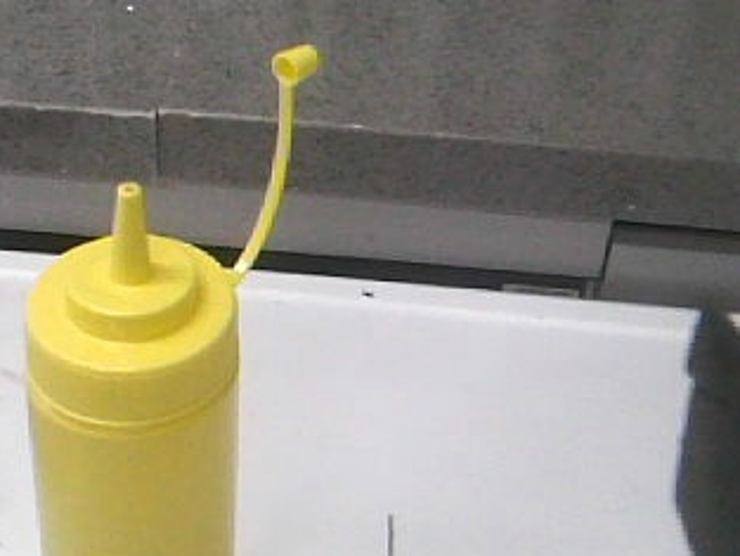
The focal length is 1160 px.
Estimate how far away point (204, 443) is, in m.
0.33
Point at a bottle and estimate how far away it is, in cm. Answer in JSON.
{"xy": [133, 311], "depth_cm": 31.2}
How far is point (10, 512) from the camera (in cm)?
46.6
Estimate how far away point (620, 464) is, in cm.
49.7
